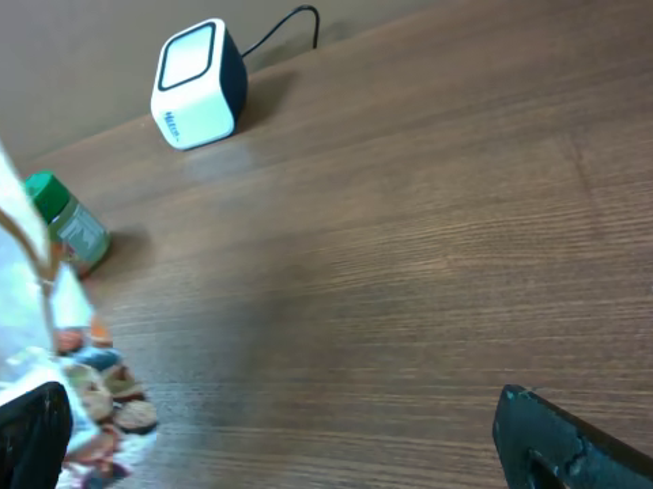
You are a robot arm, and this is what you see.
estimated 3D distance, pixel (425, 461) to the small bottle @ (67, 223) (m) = 0.333
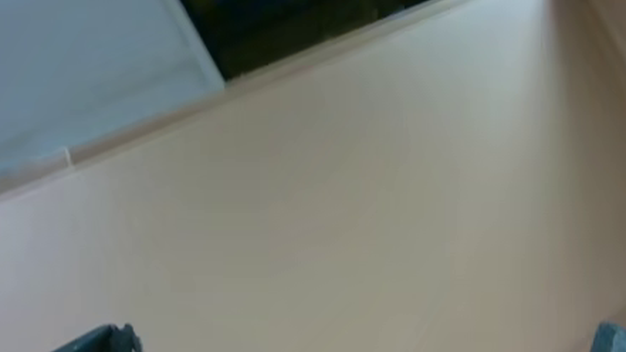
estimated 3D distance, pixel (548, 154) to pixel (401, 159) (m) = 0.335
